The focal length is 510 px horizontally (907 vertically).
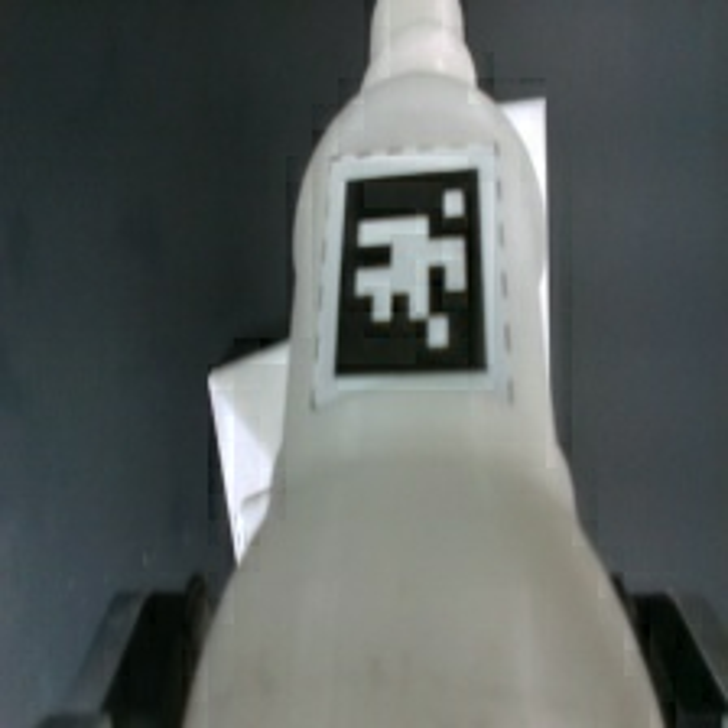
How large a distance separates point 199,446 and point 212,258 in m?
0.04

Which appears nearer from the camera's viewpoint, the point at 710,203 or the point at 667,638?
the point at 667,638

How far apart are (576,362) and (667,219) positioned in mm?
50

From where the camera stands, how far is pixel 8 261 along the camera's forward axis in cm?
18.2

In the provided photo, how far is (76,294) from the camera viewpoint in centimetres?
18.6

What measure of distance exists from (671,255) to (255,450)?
0.17 meters

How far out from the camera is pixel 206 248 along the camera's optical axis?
0.622ft

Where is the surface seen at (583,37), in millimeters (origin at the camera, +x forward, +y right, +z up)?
(201, 83, 70)

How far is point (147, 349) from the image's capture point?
7.48 inches

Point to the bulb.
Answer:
(411, 489)

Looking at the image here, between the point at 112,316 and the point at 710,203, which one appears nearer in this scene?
the point at 112,316

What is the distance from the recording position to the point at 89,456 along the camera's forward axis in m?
0.19

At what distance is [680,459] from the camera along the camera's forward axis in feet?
0.72

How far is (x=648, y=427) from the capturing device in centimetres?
21.7

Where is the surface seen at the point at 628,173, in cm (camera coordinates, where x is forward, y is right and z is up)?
(20.7, 10.4, 4.2)

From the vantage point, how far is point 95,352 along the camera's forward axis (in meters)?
0.19

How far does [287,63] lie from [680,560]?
20.2 centimetres

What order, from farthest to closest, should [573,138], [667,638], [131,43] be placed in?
[573,138] > [131,43] > [667,638]
